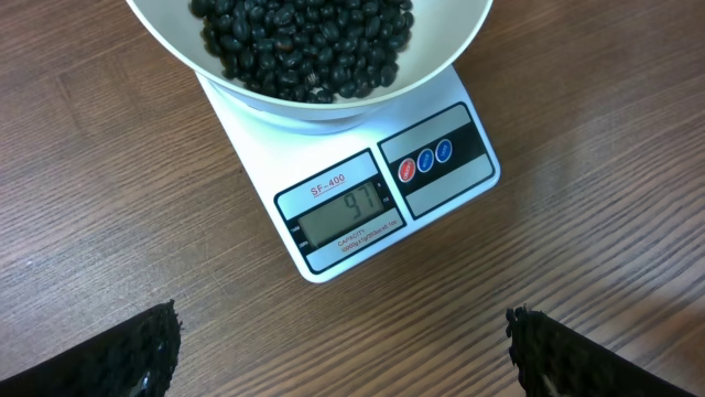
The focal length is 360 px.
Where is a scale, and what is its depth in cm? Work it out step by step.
Location: (356, 185)
Opposite edges: (252, 183), (456, 76)
Size in the image = √((456 − 252)² + (183 − 76)²) = 230 px
Physical size ≈ 15.0 cm
Distance = focal length × physical size ÷ size in the image = 360 × 15.0 ÷ 230 = 23.5 cm
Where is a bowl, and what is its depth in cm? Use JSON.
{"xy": [448, 18], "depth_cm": 18.2}
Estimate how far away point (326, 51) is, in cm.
19.5
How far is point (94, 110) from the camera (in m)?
0.22
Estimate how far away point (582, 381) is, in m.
0.07
